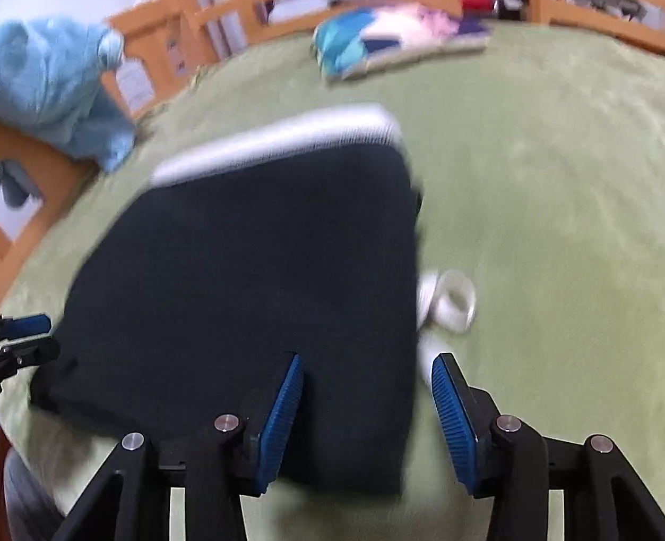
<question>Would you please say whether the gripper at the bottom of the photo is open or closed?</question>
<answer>It is open.</answer>
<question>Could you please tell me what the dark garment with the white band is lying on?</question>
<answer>The dark garment is lying on a green cloth-covered surface.</answer>
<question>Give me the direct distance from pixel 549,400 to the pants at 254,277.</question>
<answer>183 millimetres.</answer>
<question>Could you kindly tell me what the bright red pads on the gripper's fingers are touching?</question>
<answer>The pads on the gripper's fingers are blue, not red.</answer>
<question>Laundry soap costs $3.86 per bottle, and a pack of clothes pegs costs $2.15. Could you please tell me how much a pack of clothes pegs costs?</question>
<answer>$2.15</answer>
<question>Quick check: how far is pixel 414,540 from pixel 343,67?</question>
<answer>611 millimetres.</answer>
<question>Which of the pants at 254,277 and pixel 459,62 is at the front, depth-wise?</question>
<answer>The pants at 254,277.</answer>
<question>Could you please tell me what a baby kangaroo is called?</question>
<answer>A joey</answer>
